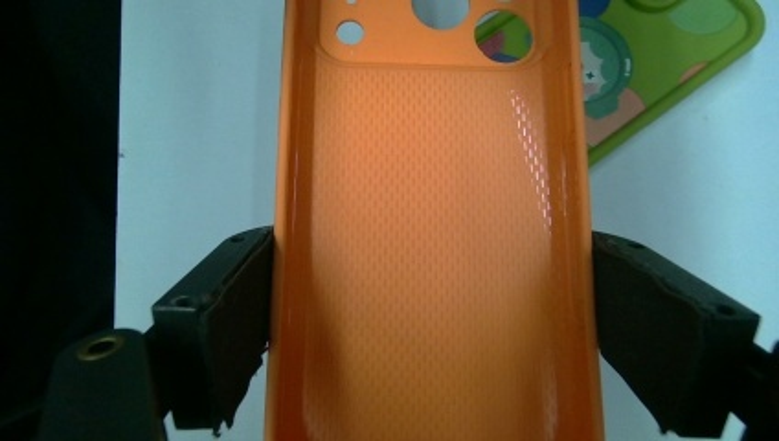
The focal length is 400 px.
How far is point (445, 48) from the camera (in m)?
0.097
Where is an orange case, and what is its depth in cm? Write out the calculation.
Pixel: (434, 346)
Endpoints: (276, 220), (588, 220)
Size in the image = 588 - 276 = 312 px
Actual size ≈ 6.4 cm
Depth = focal length × actual size / size in the image = 400 × 6.4 / 312 = 8.2 cm
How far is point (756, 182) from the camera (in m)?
0.167
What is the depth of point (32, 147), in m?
0.187
